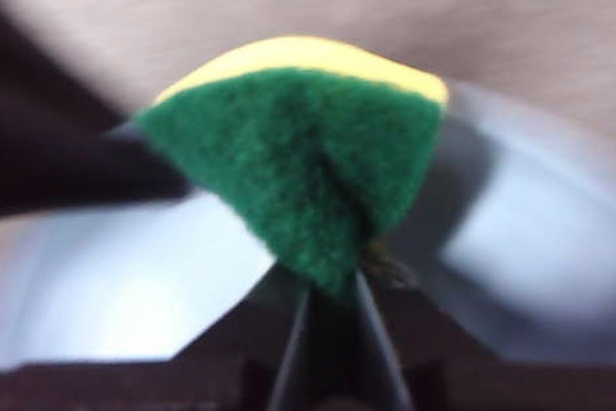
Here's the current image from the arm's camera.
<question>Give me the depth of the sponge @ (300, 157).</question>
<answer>about 0.103 metres</answer>
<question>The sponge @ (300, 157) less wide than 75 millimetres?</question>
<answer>yes</answer>
